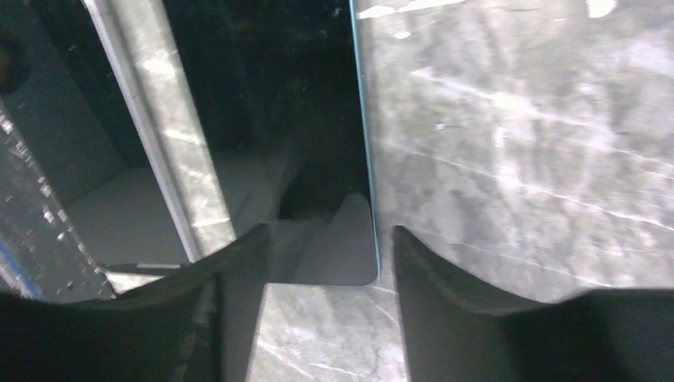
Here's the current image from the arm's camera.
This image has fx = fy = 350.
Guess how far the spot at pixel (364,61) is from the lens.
Measured from the camera, the spot at pixel (364,61) is 127 mm away.
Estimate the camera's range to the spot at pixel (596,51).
The distance between the camera and the spot at pixel (596,51) comes out to 112 mm.
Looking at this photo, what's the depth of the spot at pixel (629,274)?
From the lens, the spot at pixel (629,274) is about 148 mm away.
